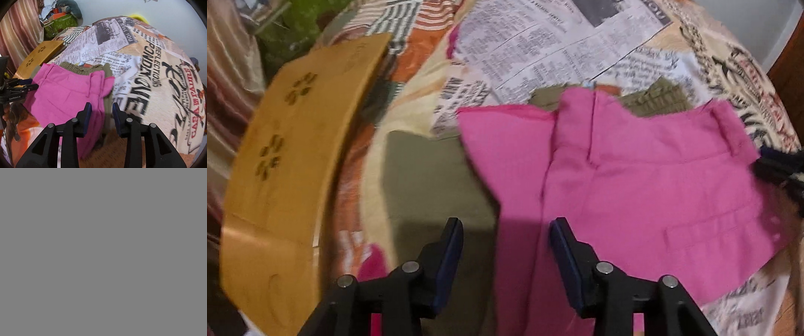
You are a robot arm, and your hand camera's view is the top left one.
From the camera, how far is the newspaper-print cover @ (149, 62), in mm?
The depth is 219 millimetres.
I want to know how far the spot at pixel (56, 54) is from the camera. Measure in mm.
Depth: 434 millimetres.
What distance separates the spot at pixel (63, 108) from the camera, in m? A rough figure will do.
Maybe 0.14 metres.
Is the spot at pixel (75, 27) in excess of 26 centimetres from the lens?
yes
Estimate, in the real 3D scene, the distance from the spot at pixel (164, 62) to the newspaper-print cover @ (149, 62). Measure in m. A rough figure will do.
I get 0.08 metres.
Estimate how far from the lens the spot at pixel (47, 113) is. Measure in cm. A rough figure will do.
I'd estimate 14 centimetres.
